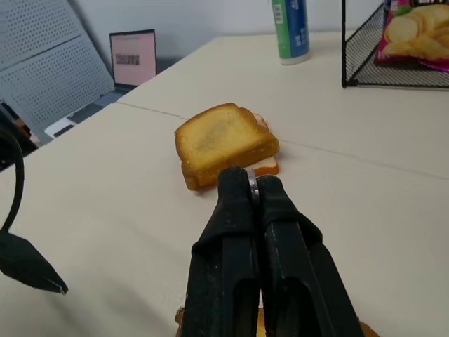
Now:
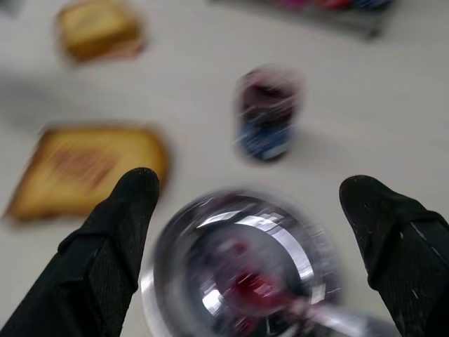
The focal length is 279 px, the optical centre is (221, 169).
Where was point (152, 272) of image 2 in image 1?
out of view
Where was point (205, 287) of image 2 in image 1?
out of view
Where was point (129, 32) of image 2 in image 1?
[269, 148]
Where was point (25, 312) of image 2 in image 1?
on the gripper
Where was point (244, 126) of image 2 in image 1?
out of view
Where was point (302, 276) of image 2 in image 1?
out of view
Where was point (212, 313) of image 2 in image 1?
out of view
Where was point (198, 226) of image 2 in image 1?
out of view
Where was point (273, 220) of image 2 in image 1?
out of view
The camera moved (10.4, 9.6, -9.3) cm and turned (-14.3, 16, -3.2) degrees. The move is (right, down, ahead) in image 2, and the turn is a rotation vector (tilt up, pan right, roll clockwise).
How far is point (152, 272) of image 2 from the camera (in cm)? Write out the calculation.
Match in image 1: out of view, so can't triangulate
Depth: about 22.0 cm
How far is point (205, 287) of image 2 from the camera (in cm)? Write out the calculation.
Match in image 1: out of view, so can't triangulate
Depth: about 21.3 cm
